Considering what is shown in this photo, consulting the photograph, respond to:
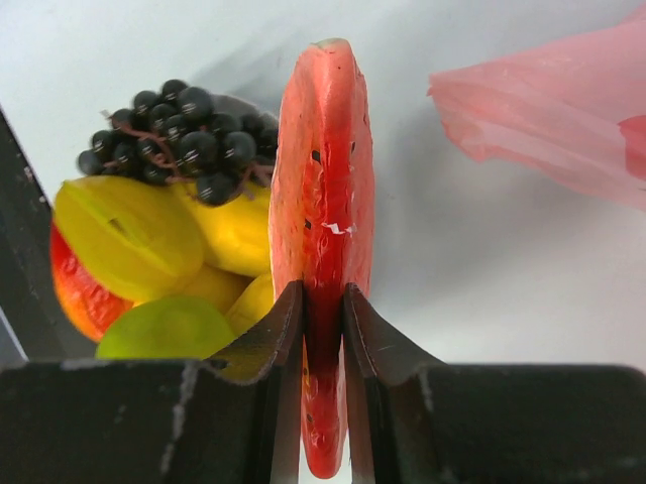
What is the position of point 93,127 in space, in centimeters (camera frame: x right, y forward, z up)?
(-19.6, 32.7, 9.8)

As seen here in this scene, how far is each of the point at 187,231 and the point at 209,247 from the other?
0.056 ft

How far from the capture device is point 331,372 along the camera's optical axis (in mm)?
133

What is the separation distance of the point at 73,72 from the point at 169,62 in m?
0.10

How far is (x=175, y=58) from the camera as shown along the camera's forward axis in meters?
0.29

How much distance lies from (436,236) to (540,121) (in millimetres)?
109

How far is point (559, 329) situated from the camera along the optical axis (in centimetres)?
25.2

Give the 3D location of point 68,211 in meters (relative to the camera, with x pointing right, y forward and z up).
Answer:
(-0.144, 0.217, 0.019)

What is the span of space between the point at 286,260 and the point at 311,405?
52 mm

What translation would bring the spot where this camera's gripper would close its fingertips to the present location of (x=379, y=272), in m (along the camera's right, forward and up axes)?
(0.037, 0.130, -0.003)

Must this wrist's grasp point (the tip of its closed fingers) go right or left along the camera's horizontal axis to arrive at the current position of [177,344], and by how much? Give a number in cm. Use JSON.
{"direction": "left", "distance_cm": 7.2}

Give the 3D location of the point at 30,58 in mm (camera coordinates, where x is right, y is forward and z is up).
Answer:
(-252, 331, 158)

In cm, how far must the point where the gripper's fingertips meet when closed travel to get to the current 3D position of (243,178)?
8.5

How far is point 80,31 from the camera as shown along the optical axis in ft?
1.02

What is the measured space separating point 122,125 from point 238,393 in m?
0.23

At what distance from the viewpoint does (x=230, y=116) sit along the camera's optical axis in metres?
0.20

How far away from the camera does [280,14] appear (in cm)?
26.3

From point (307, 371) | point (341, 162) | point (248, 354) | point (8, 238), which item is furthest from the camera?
point (8, 238)

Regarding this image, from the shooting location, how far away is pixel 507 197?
9.66 inches

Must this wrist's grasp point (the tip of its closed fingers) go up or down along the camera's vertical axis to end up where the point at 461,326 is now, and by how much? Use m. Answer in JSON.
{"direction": "down", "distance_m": 0.039}

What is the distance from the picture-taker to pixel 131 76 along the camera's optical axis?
1.003 ft

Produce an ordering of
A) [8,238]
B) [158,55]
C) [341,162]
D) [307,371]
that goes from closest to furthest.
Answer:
[341,162] → [307,371] → [158,55] → [8,238]

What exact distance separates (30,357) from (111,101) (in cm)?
28.4

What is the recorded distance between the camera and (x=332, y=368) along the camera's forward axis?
133mm

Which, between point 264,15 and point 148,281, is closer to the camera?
point 148,281

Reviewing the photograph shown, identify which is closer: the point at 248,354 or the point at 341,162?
the point at 248,354

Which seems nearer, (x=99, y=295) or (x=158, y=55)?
(x=99, y=295)
